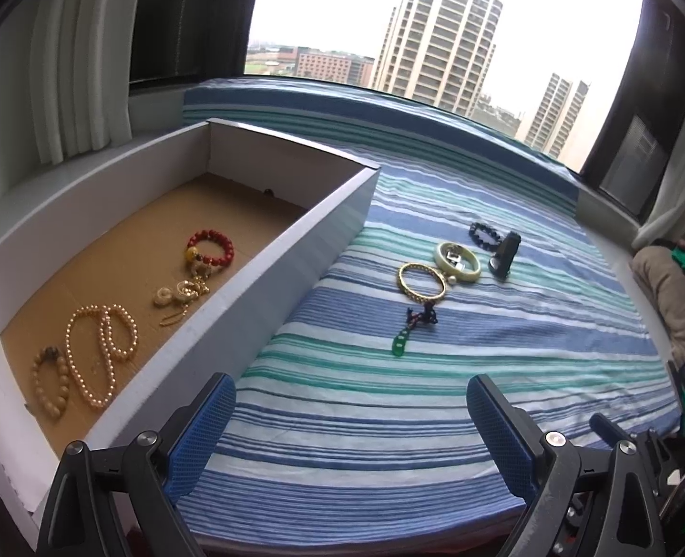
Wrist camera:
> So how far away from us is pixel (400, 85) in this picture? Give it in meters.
0.710m
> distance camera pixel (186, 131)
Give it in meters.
0.366m
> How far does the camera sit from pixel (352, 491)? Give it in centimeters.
17.9cm
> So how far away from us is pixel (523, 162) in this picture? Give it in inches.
26.9in
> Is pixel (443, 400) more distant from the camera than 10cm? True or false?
true
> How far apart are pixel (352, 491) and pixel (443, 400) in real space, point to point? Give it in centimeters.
12.2cm
